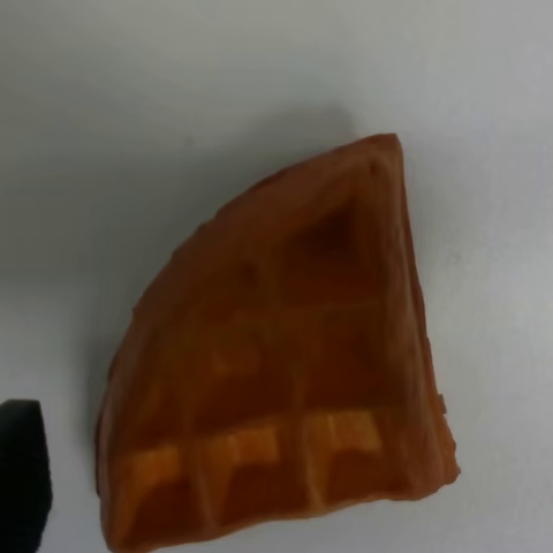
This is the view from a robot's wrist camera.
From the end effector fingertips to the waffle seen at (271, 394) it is 0.025 m.
